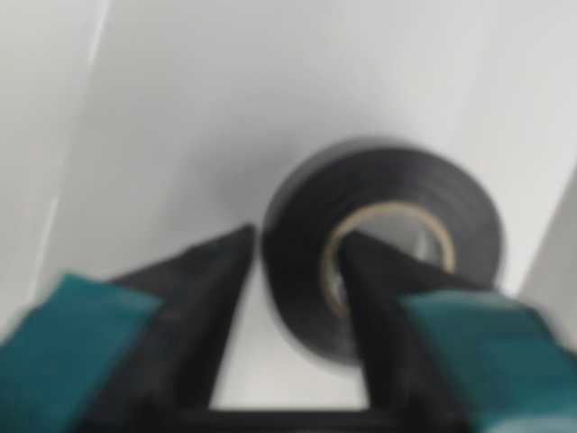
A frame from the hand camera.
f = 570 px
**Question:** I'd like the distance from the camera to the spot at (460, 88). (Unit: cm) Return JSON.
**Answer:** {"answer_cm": 17.3}

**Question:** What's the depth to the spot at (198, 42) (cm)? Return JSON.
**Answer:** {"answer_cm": 17.2}

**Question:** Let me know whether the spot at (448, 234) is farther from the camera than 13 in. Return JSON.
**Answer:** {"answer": false}

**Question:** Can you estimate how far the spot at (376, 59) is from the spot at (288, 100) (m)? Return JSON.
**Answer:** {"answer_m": 0.029}

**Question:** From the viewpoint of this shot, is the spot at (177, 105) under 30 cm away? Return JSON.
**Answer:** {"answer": true}

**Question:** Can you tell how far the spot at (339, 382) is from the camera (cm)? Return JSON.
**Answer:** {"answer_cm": 19.7}

